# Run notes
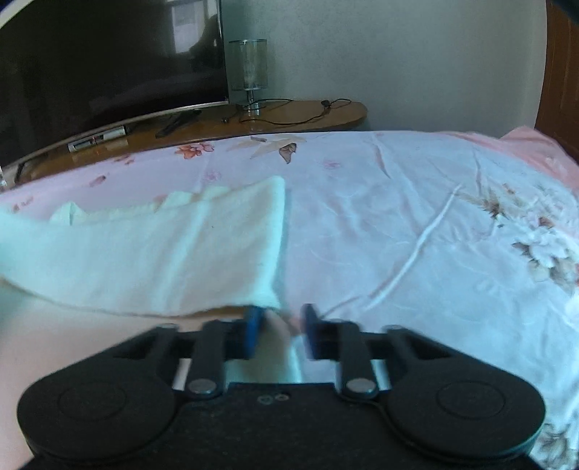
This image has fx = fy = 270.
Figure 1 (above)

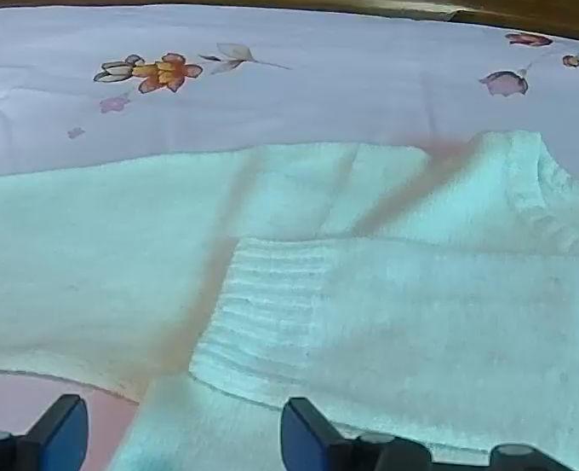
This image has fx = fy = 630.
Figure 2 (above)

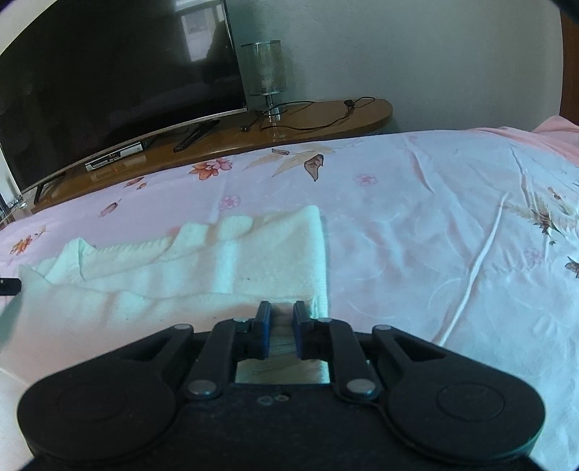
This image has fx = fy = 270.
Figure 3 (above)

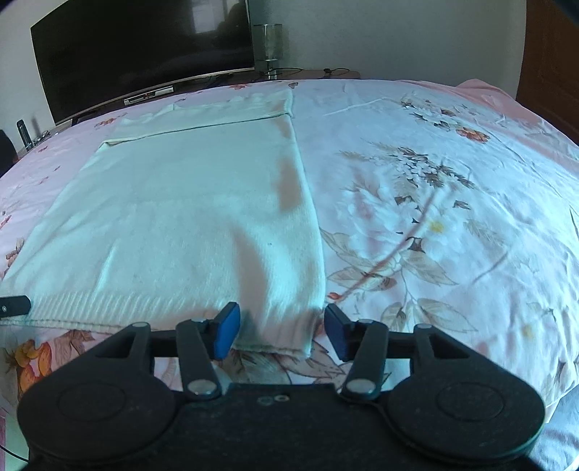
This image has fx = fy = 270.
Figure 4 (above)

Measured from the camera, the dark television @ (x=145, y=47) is 0.854 m away.
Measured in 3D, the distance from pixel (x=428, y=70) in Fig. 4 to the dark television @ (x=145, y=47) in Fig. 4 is 1.487 m.
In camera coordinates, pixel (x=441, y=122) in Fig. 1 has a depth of 1.045 m.
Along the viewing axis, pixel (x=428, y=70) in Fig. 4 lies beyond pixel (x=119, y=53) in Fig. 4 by 0.295 m.
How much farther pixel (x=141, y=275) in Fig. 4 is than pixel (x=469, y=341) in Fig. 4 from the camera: 0.055 m.
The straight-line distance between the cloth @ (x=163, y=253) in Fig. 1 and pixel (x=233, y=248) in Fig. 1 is 0.060 m.
